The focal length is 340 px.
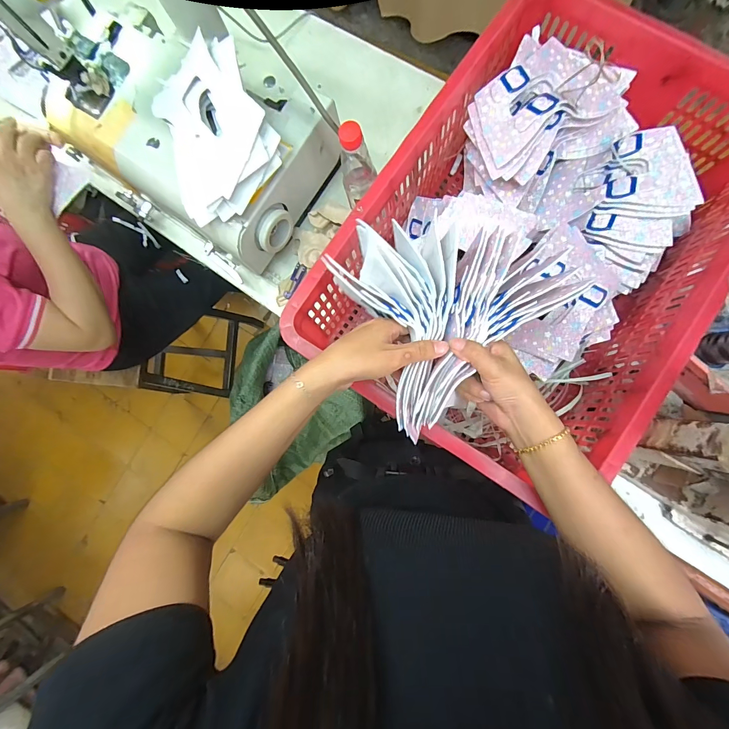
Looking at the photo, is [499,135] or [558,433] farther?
[499,135]

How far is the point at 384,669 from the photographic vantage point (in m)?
0.171

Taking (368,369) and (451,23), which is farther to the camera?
(451,23)

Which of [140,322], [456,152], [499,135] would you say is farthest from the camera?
[140,322]

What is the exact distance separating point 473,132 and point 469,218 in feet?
0.394

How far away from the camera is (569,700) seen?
0.533 ft

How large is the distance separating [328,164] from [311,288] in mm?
302

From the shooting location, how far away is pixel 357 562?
0.727ft

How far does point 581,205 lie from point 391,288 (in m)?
0.373

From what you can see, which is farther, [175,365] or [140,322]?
[175,365]

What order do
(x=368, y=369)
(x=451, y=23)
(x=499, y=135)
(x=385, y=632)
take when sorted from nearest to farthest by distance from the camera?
(x=385, y=632)
(x=368, y=369)
(x=499, y=135)
(x=451, y=23)

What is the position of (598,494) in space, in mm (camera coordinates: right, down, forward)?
(217, 120, 316)

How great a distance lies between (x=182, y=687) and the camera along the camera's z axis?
178 millimetres

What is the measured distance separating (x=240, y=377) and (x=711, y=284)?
3.231ft

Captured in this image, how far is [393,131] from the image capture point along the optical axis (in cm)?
62.9

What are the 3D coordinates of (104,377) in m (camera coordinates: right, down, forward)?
(-0.678, 0.035, 0.887)

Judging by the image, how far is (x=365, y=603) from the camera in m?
0.198

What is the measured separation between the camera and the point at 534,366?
1.619 ft

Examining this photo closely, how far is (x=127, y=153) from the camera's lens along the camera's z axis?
0.557 m

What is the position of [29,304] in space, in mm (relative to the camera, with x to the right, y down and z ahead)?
(-506, -91, 514)

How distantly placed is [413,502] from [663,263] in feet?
1.733

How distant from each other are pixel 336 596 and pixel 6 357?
0.767 metres

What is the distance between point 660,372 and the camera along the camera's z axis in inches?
15.09
